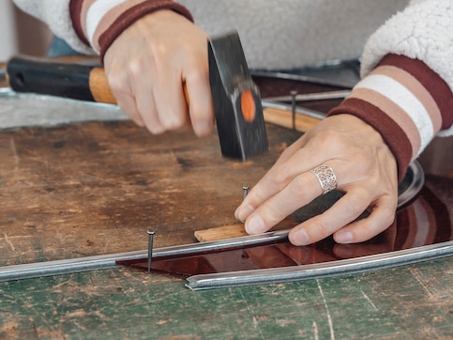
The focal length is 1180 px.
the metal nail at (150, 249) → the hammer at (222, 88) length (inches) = 5.8
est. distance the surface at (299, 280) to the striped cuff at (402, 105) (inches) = 8.6
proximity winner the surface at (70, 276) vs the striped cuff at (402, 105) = surface at (70, 276)
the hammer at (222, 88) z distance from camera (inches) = 38.4
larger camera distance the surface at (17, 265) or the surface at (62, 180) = surface at (62, 180)
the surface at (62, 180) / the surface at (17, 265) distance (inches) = 6.3
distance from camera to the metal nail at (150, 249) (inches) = 36.5
